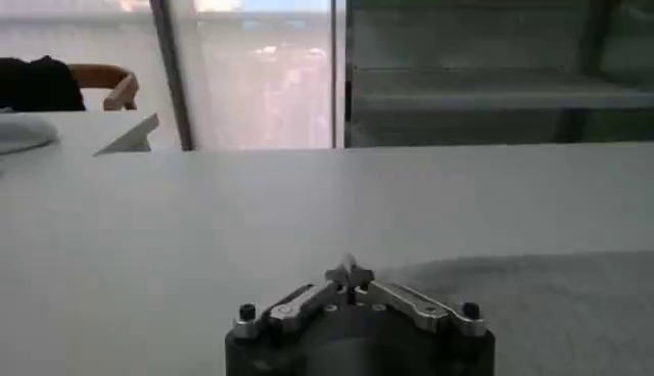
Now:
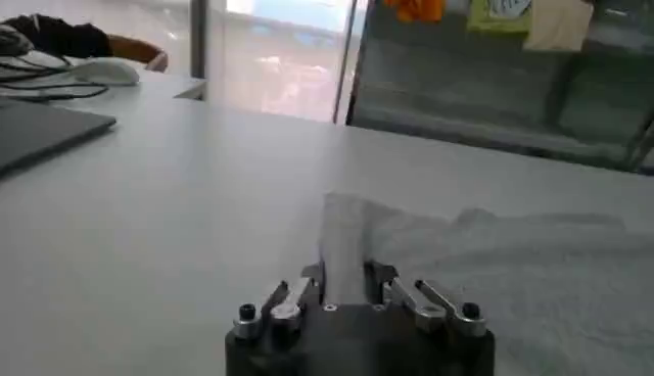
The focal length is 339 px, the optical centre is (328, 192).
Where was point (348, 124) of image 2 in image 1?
[347, 123]
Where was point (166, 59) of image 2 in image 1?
[134, 81]
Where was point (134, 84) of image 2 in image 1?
[51, 141]
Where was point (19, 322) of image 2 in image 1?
out of view
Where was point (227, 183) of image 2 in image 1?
out of view
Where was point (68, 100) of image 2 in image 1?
out of view
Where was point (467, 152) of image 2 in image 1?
[517, 160]
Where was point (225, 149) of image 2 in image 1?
[135, 260]
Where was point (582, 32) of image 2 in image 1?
out of view
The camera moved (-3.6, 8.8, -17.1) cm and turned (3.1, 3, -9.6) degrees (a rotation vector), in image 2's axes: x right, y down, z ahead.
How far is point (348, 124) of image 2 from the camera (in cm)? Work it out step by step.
In image 1: (347, 123)
Lens distortion: small
Without the rotation = (347, 123) rotated by (-3.1, -3, 9.6) degrees = (339, 145)
Parallax in y = 145 - 124 = 21 px
Pixels from centre = 145 - 192 = -47 px
Depth = (focal length * move down - pixels from centre * move ahead) / parallax = (339 * 8.8 - (-47) * (-17.1)) / 21 = (2983.2 - 803.7) / 21 = 2179.5 / 21 = 103.8 cm
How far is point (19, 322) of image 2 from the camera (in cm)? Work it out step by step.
In image 1: out of view, so can't triangulate
Depth ≈ 15.9 cm
